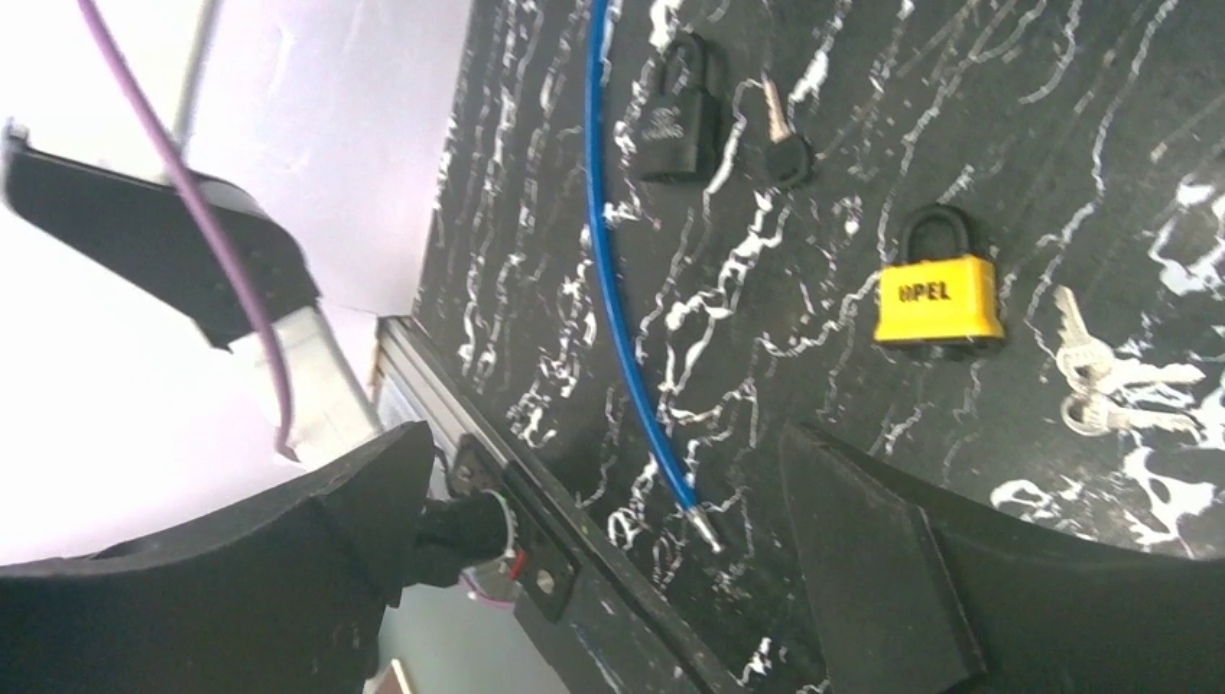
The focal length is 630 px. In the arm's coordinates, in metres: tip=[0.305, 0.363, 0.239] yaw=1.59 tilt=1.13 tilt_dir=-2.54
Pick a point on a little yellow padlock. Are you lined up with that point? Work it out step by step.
Little yellow padlock: pixel (938, 297)
Going straight down, the gripper lands at: (941, 384)
Offset right in the image ~ 0.010 m
Offset up in the image ~ 0.040 m
Image right, in the arm's axes = (cos(yaw), sin(yaw)) = (cos(1.59), sin(1.59)) = (-0.019, 1.000)
Image up, in the arm's axes = (-sin(yaw), cos(yaw)) = (-1.000, -0.019)
Move = offset right * image right + offset up * image up = 0.010 * (-0.019, 1.000) + 0.040 * (-1.000, -0.019) = (-0.040, 0.009) m
Goal = tip + move = (0.305, 0.363) + (-0.040, 0.009) = (0.265, 0.372) m
Distance to move = sqrt((-0.040)**2 + 0.009**2) = 0.041 m
Lined up (within 0.02 m)? 0.041 >= 0.02, so no
